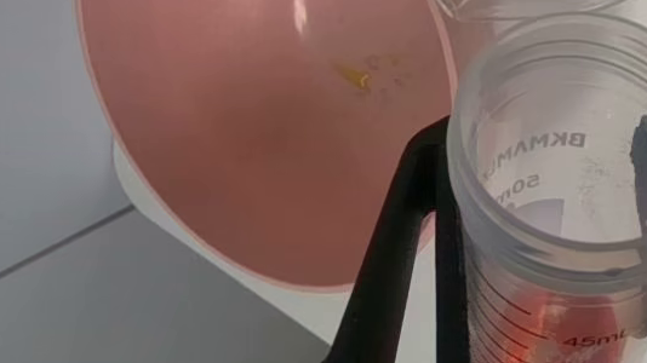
[request] The surface at [97, 81] — depth?
[reply] 11.7 inches from the camera.
[request] I'm checking: the surface at [114, 294] further than 13 inches from the camera?
[reply] yes
[request] Estimate how far from the lens the surface at [109, 338] is.
[reply] Roughly 20.9 inches.
